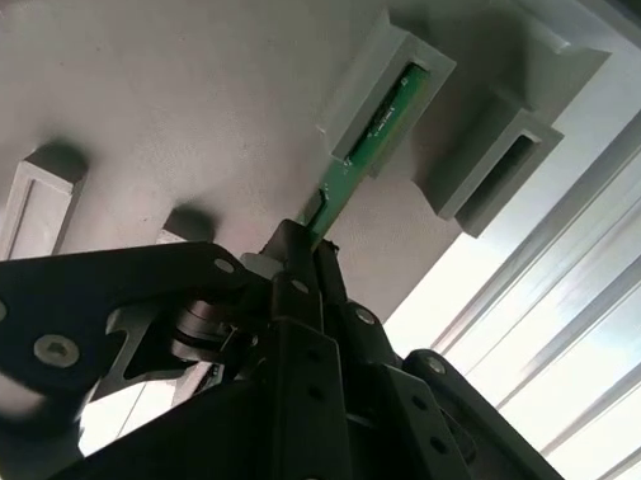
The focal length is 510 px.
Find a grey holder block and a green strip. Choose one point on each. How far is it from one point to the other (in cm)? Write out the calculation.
Grey holder block: pixel (498, 154), depth ≈ 13.4 cm
Green strip: pixel (342, 177), depth ≈ 14.8 cm
Gap across the image ≈ 4.0 cm
Depth gap = 14.8 - 13.4 = 1.4 cm
Straight-line distance = sqrt(gap across the image^2 + depth gap^2) = sqrt(4.0^2 + 1.4^2) = 4.2 cm
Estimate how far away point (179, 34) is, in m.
0.14
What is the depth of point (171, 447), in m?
0.07
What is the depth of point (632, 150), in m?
0.16
